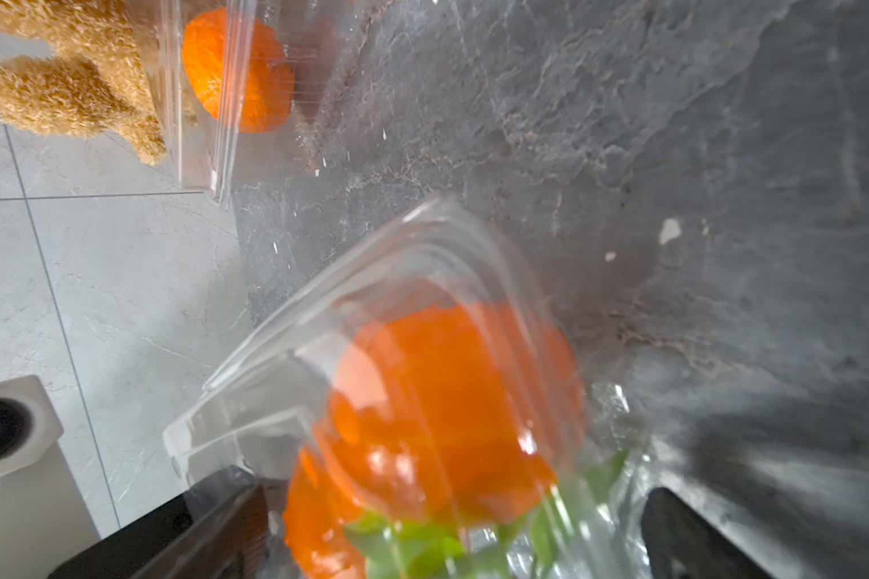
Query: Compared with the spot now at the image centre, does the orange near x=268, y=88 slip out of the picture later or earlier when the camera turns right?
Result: Earlier.
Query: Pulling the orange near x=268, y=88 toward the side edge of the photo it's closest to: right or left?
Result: Left.
